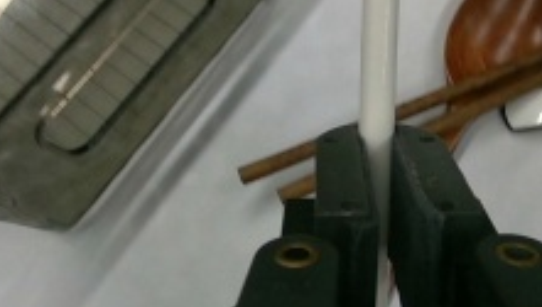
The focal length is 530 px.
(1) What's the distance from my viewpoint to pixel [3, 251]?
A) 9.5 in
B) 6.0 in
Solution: A) 9.5 in
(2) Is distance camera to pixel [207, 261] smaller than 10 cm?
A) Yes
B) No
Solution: B) No
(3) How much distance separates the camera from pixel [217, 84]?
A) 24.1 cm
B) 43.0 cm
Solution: A) 24.1 cm
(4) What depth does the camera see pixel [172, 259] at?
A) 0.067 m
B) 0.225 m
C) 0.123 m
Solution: B) 0.225 m
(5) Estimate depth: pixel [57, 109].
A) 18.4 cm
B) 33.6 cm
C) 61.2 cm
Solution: A) 18.4 cm
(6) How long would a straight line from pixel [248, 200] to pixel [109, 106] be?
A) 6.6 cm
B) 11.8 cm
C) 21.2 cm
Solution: A) 6.6 cm
